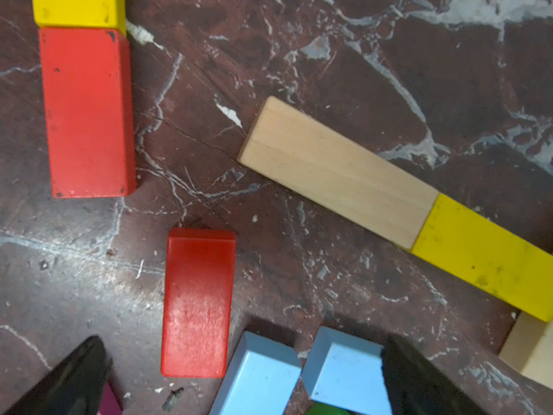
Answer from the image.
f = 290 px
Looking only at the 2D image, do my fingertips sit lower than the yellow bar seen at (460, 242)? yes
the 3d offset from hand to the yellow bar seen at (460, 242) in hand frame right by 10.3 centimeters, up by 0.1 centimeters, forward by 5.2 centimeters
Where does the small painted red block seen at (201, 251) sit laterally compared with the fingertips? left by 1.9 centimeters
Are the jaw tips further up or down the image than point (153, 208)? down
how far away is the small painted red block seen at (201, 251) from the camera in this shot 12.6 centimeters
